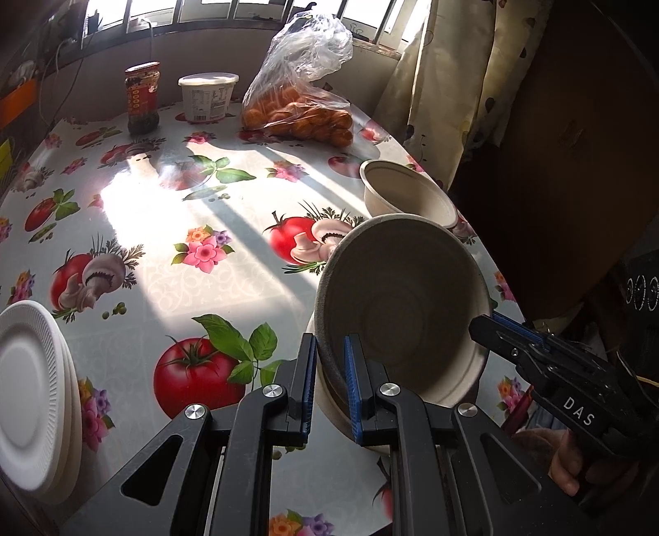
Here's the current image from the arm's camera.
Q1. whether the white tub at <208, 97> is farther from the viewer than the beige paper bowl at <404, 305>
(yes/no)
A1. Yes

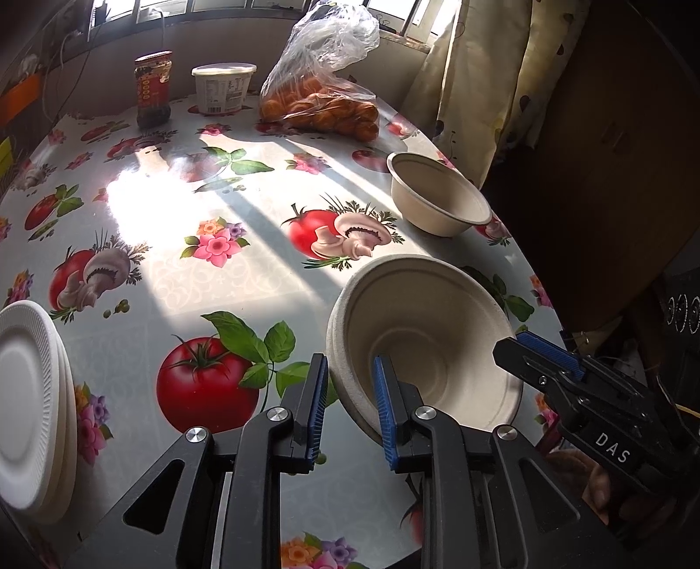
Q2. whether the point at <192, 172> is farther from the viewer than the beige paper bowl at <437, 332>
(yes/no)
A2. Yes

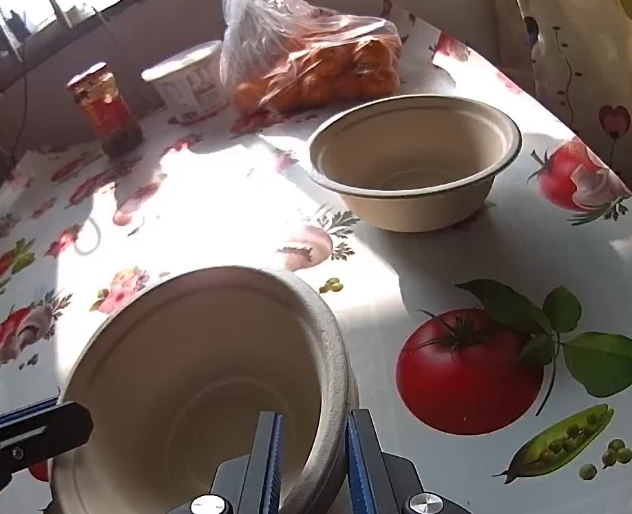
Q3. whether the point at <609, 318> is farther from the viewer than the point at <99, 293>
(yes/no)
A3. No

